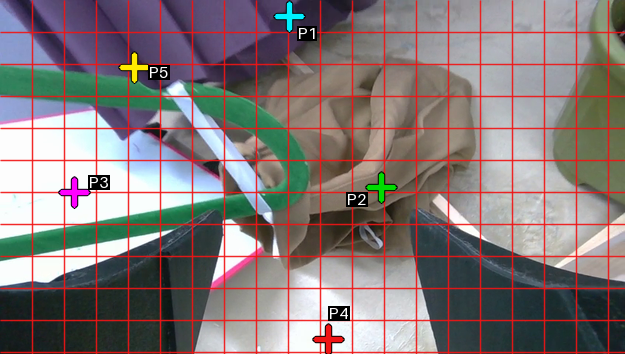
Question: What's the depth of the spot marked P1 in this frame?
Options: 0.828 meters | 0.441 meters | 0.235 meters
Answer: 0.441 meters

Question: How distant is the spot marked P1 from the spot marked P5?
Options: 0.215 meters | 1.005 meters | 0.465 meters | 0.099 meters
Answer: 0.215 meters

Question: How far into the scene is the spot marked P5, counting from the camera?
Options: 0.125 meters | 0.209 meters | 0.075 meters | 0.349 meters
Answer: 0.349 meters

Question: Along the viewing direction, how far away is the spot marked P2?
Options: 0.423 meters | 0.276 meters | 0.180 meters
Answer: 0.276 meters

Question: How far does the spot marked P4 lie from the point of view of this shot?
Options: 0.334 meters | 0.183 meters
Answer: 0.334 meters

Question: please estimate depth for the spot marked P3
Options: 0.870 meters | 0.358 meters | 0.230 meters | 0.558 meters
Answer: 0.358 meters

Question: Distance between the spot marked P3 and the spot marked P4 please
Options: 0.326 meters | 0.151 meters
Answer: 0.326 meters

